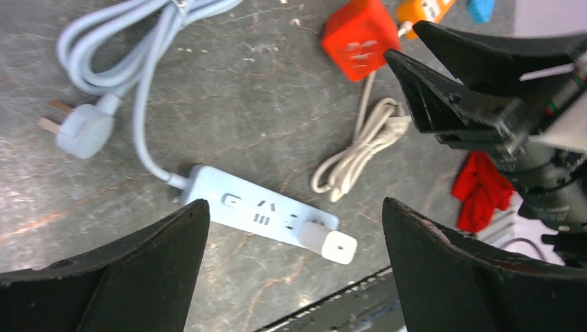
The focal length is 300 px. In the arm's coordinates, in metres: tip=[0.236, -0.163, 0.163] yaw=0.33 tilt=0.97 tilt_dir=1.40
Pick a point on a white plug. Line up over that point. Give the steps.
White plug: pixel (331, 243)
Spot straight below the gripper: (208, 180)
Error right in the picture ≈ 0.103 m
Error up in the picture ≈ -0.064 m
Picture right, in the arm's axes = (cos(yaw), sin(yaw)) = (cos(0.33), sin(0.33)) = (0.946, 0.324)
Picture up, in the arm's axes = (-sin(yaw), cos(yaw)) = (-0.324, 0.946)
Move = error right × picture right + error up × picture up = 0.103 × (0.946, 0.324) + (-0.064) × (-0.324, 0.946) = (0.118, -0.027) m
Goal = tip + move = (0.236, -0.163) + (0.118, -0.027) = (0.354, -0.190) m
Length of the move = √(0.118² + (-0.027)²) = 0.121 m
Lined up before the move (within 0.02 m)? 0.121 ≥ 0.02, so no
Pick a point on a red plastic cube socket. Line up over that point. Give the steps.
Red plastic cube socket: pixel (359, 37)
Spot straight below the gripper: (208, 180)
Error right in the picture ≈ 0.153 m
Error up in the picture ≈ 0.141 m
Picture right, in the arm's axes = (cos(yaw), sin(yaw)) = (cos(0.33), sin(0.33)) = (0.946, 0.324)
Picture up, in the arm's axes = (-sin(yaw), cos(yaw)) = (-0.324, 0.946)
Move = error right × picture right + error up × picture up = 0.153 × (0.946, 0.324) + 0.141 × (-0.324, 0.946) = (0.099, 0.183) m
Goal = tip + move = (0.236, -0.163) + (0.099, 0.183) = (0.335, 0.020) m
Length of the move = √(0.099² + 0.183²) = 0.208 m
Lined up before the move (within 0.02 m)? 0.208 ≥ 0.02, so no
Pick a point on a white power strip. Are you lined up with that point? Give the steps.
White power strip: pixel (249, 207)
Spot straight below the gripper: (208, 180)
Error right in the picture ≈ 0.038 m
Error up in the picture ≈ -0.028 m
Picture right, in the arm's axes = (cos(yaw), sin(yaw)) = (cos(0.33), sin(0.33)) = (0.946, 0.324)
Picture up, in the arm's axes = (-sin(yaw), cos(yaw)) = (-0.324, 0.946)
Move = error right × picture right + error up × picture up = 0.038 × (0.946, 0.324) + (-0.028) × (-0.324, 0.946) = (0.045, -0.014) m
Goal = tip + move = (0.236, -0.163) + (0.045, -0.014) = (0.281, -0.177) m
Length of the move = √(0.045² + (-0.014)²) = 0.047 m
Lined up (within 0.02 m)? 0.047 ≥ 0.02, so no
